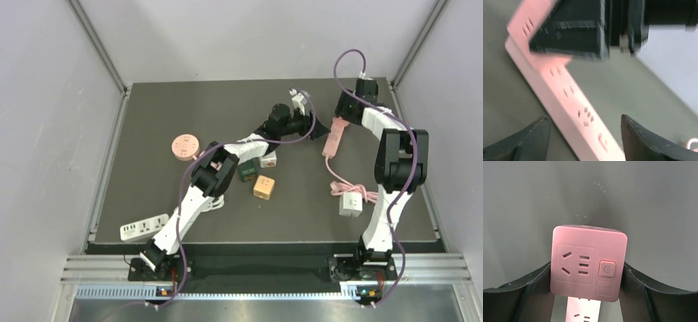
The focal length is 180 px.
how far till the fingertips are even with the power strip at (572,102)
(A) 1 cm (B) 4 cm (C) 2 cm
B
From the wrist camera, does the power strip at (572,102) show up left or right of the gripper?
(A) right (B) left
B
